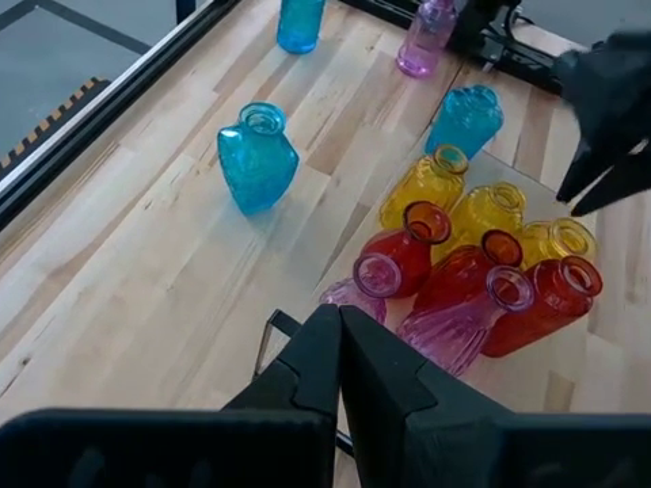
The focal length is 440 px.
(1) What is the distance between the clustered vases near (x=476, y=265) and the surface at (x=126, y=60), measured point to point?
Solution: 187.8 centimetres
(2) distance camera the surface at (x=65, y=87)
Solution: 164.9 centimetres
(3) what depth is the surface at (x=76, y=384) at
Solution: 38.4 centimetres
